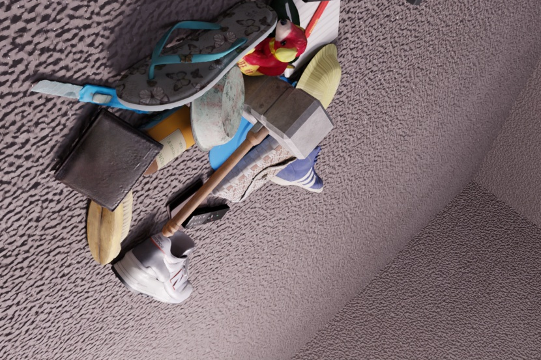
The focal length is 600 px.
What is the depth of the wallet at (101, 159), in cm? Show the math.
Edges: (132, 125), (83, 195)
Real span across the view: about 11.6 cm
Apparent span = sqrt((132 - 83)^2 + (195 - 125)^2) = 85 px
Distance from the camera = focal length * real span / apparent span = 600 * 11.6 / 85 = 81.9 cm
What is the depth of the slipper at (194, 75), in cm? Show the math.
Edges: (133, 108), (261, 2)
Real span across the view: about 22.4 cm
Apparent span = sqrt((261 - 133)^2 + (108 - 2)^2) = 166 px
Distance from the camera = focal length * real span / apparent span = 600 * 22.4 / 166 = 81.0 cm
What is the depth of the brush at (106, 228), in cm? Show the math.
Edges: (131, 192), (100, 264)
Real span across the view: about 12.3 cm
Apparent span = sqrt((131 - 100)^2 + (264 - 192)^2) = 78 px
Distance from the camera = focal length * real span / apparent span = 600 * 12.3 / 78 = 94.6 cm
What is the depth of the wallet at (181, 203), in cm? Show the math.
Edges: (195, 180), (204, 223)
Real span across the view: about 8.5 cm
Apparent span = sqrt((204 - 195)^2 + (223 - 180)^2) = 44 px
Distance from the camera = focal length * real span / apparent span = 600 * 8.5 / 44 = 115.9 cm
